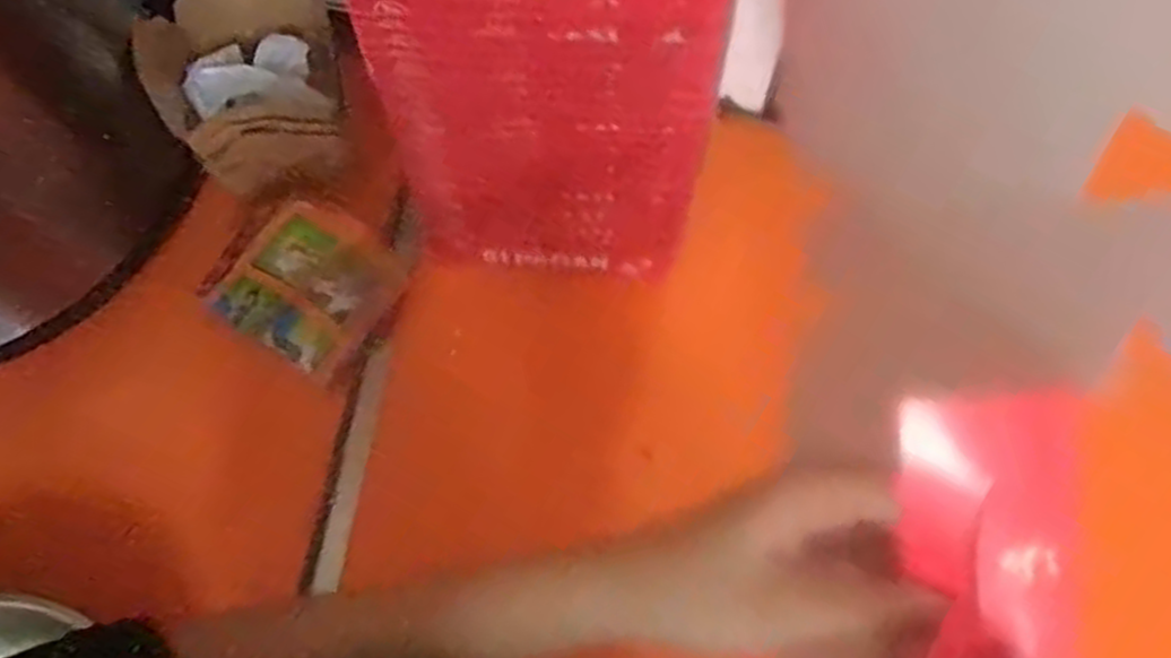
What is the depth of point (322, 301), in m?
0.639
